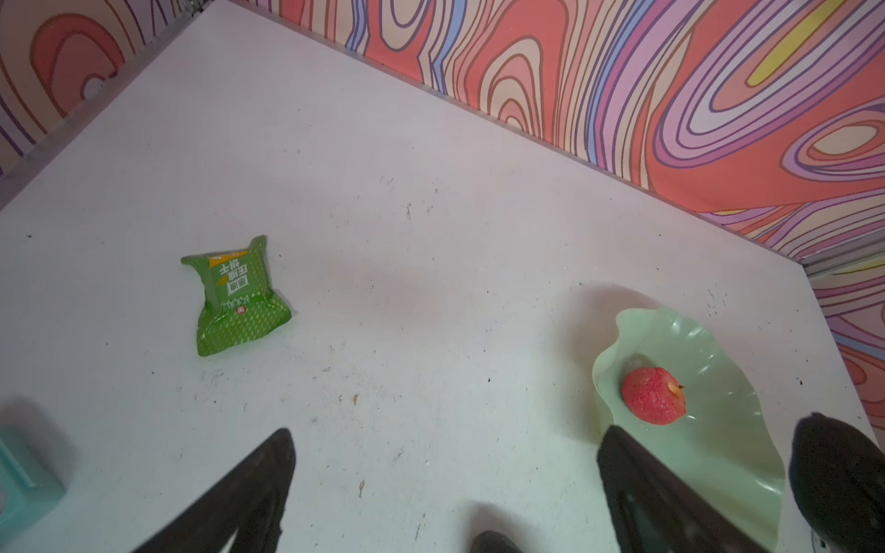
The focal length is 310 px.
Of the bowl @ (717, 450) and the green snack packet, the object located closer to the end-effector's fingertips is the green snack packet.
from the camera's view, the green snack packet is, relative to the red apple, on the left.
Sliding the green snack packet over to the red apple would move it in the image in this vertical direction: down.
